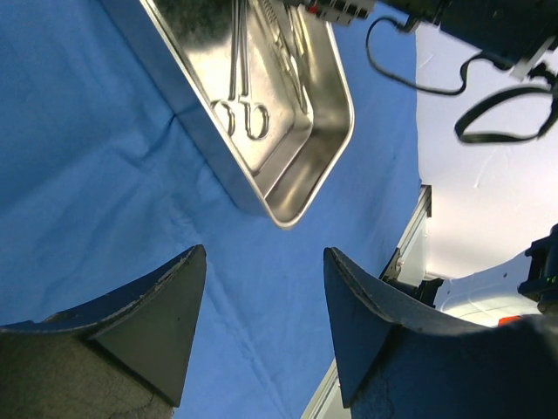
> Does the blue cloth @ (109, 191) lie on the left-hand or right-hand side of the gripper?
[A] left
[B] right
[A] left
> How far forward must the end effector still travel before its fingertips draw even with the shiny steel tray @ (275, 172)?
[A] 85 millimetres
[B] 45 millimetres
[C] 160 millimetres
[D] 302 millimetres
[C] 160 millimetres
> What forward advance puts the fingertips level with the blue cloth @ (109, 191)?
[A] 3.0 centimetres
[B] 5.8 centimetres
[B] 5.8 centimetres
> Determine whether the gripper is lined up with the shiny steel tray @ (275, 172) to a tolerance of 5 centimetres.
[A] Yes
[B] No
[B] No
